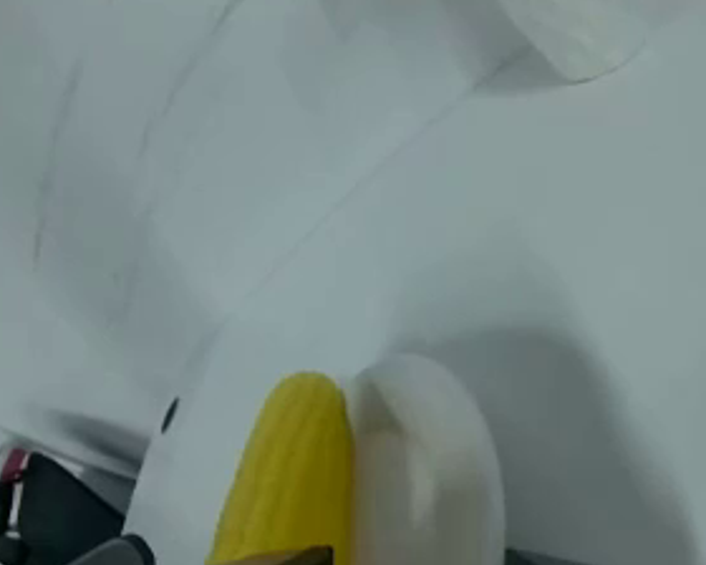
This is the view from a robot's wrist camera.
* **the point at (389, 162) distance to camera:** 40 cm
* **Euclidean distance the point at (664, 81) to the point at (160, 198):** 51 cm
* **closest between the point at (699, 435) and the point at (442, 256):** the point at (699, 435)
